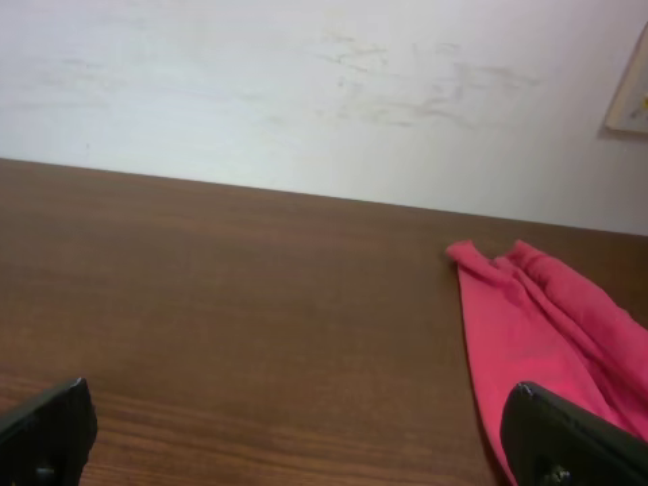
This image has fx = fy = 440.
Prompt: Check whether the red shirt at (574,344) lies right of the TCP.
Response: Yes.

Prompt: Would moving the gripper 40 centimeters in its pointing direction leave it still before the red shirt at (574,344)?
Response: No.

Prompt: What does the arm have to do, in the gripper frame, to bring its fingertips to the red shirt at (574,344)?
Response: Right by 23.6 centimeters; down by 16.5 centimeters; forward by 23.3 centimeters.

